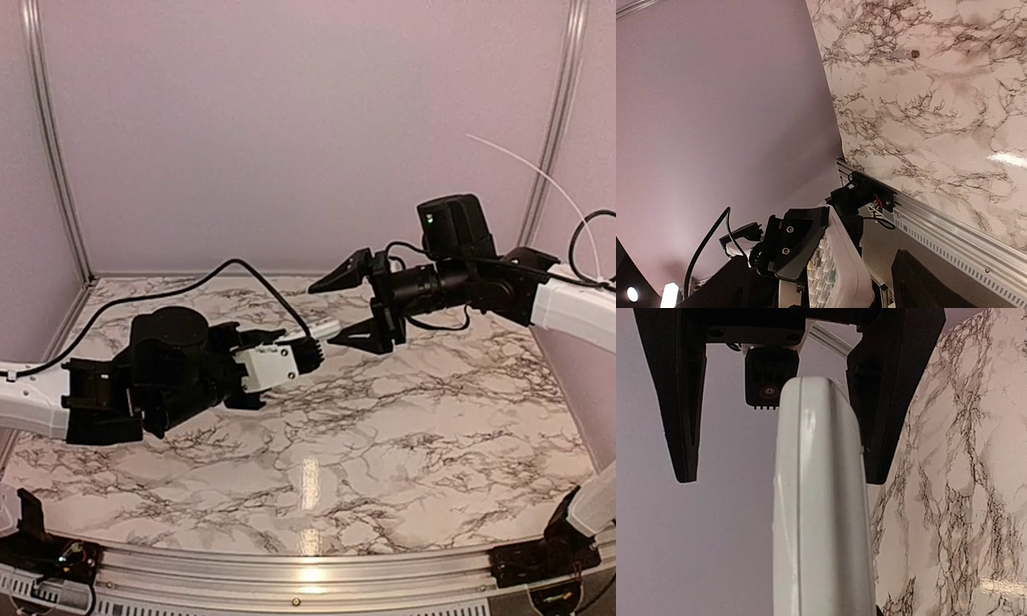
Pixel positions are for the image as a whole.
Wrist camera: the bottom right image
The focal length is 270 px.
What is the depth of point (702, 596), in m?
0.532
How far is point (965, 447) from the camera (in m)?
0.386
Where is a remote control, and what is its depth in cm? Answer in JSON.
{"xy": [821, 543], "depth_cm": 5.2}
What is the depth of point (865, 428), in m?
0.118
